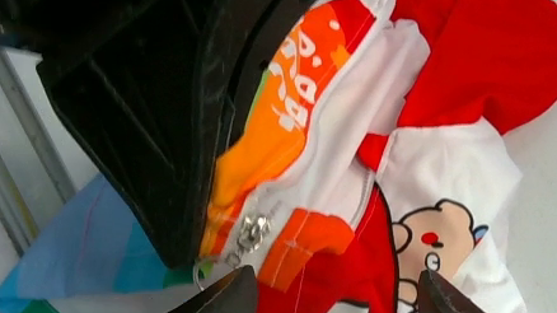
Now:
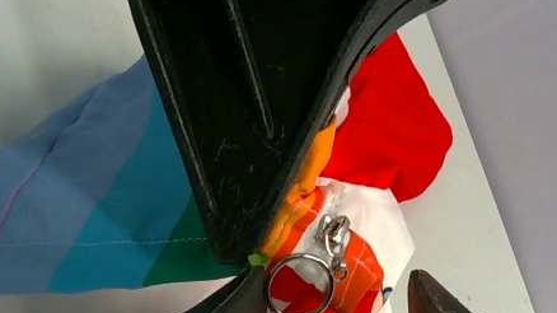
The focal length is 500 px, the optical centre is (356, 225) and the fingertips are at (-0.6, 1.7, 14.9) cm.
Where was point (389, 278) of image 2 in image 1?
[482, 215]
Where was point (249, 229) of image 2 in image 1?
[180, 246]
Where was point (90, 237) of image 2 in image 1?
[135, 248]
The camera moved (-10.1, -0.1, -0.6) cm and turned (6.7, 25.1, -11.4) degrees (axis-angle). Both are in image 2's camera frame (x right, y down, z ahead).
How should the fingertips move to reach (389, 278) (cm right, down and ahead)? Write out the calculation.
In image 1: (482, 215)
Lens distortion: small
Corrected for the turn = (482, 215) rotated by (-6.7, -25.1, 11.4) degrees = (254, 277)
Shift in x = 254 - 389 = -135 px
Pixels from centre = 254 - 356 = -102 px
Depth = (focal length × move right - pixels from centre × move ahead) / shift = (500 × (-10.1) - (-102) × (-0.6)) / (-135) = (-5050 - 61.2) / (-135) = -5111.2 / (-135) = 37.9 cm
Right of the camera = (x - centre x) × depth / focal length = (389 - 356) × 37.9 / 500 = 2.5 cm
Down from the camera = (y - centre y) × depth / focal length = (278 - 225) × 37.9 / 500 = 4.0 cm
From the fingertips = (right, down, depth) - fingertips = (2.5, 4.0, 37.9) - (-0.6, 1.7, 14.9) = (3.1, 2.3, 23.0) cm
Between the fingers? no
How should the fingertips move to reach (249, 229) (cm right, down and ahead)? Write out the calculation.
In image 1: (180, 246)
Lens distortion: small
Corrected for the turn = (180, 246) rotated by (-6.7, -25.1, 11.4) degrees = (-145, 248)
Shift in x = -145 - 249 = -394 px
Pixels from centre = -145 - 356 = -501 px
Depth = (focal length × move right - pixels from centre × move ahead) / shift = (500 × (-10.1) - (-501) × (-0.6)) / (-394) = (-5050 - 300.6) / (-394) = -5350.6 / (-394) = 13.6 cm
Right of the camera = (x - centre x) × depth / focal length = (249 - 356) × 13.6 / 500 = -2.9 cm
Down from the camera = (y - centre y) × depth / focal length = (229 - 225) × 13.6 / 500 = 0.1 cm
From the fingertips = (right, down, depth) - fingertips = (-2.9, 0.1, 13.6) - (-0.6, 1.7, 14.9) = (-2.3, -1.6, -1.3) cm
Between the fingers? no
